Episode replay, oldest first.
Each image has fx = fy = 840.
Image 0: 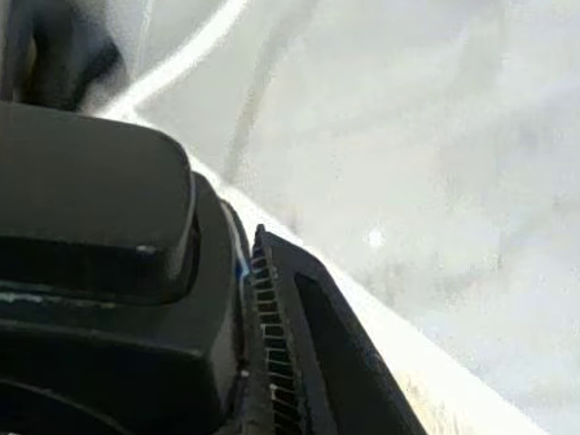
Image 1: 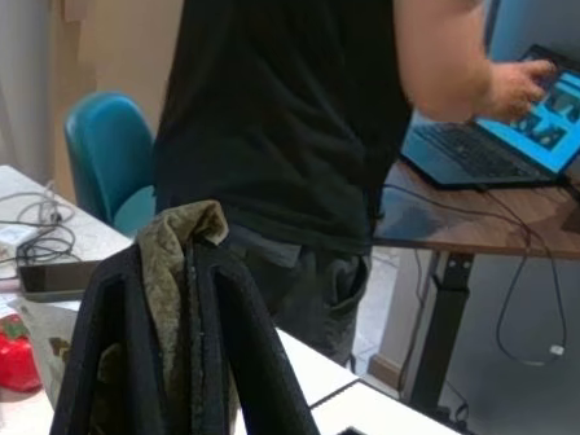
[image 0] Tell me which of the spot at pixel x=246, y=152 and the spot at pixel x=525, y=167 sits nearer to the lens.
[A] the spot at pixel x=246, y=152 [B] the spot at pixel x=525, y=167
B
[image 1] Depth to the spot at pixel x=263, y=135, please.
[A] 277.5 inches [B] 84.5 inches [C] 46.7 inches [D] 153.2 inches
C
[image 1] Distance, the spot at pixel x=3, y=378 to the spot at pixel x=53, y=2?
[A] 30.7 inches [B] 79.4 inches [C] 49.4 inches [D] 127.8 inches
B
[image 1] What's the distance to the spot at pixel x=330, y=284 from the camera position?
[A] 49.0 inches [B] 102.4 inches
A
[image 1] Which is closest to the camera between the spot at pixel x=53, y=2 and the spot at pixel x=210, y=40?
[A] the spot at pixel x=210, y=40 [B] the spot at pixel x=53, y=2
A
